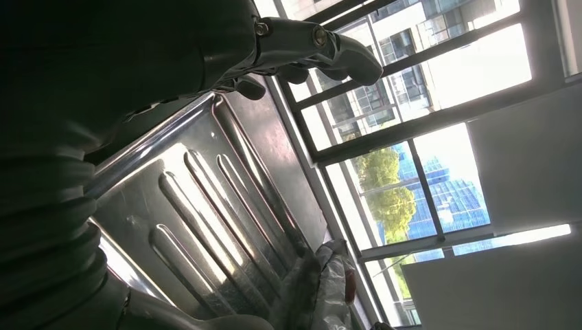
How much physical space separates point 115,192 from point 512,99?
2430 mm

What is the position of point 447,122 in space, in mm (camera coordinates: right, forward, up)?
(1133, 2136, 295)

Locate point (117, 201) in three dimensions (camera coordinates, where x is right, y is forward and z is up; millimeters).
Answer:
(-121, 204, -27)

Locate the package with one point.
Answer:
[329, 275]

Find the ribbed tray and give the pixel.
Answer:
[205, 205]

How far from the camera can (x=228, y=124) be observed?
347mm

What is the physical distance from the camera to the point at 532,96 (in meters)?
1.931

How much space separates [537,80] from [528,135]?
1.171 ft

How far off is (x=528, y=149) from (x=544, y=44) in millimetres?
671

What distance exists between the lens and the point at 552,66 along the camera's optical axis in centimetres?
186.3

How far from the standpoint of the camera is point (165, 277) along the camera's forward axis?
22.1cm

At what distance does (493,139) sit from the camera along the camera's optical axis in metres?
2.036

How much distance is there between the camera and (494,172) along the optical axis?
2067 millimetres

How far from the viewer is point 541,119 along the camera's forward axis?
1.933 meters

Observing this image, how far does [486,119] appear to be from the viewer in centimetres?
203.1
